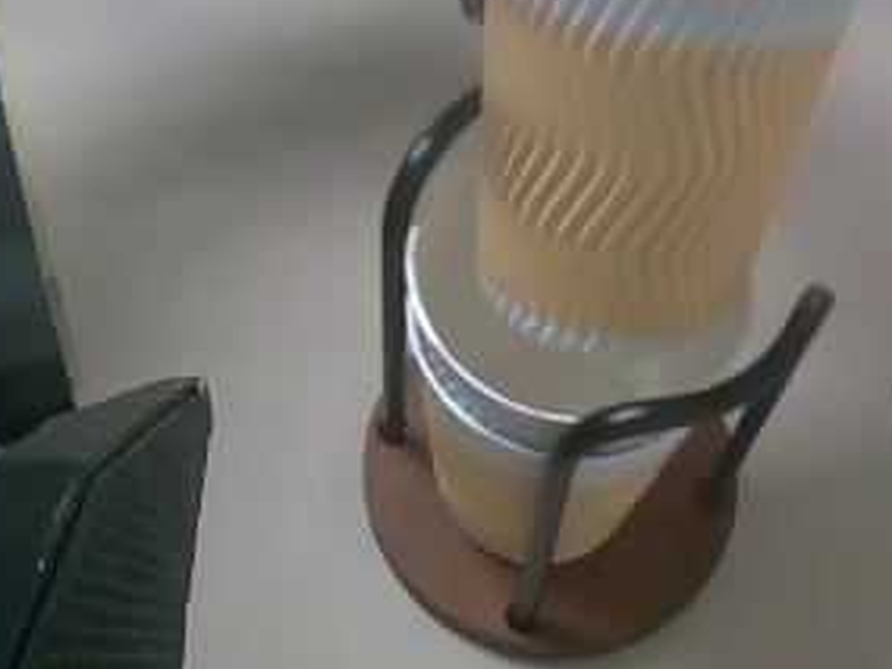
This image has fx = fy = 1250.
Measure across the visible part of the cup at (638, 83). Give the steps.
True size: about 5.5 cm
Edge pixels: (485, 78), (821, 91)
Apparent size = sqrt((821 - 485)^2 + (91 - 78)^2) = 336 px
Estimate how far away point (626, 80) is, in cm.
19.2
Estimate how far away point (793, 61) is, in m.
0.191
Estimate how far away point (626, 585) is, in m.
0.336
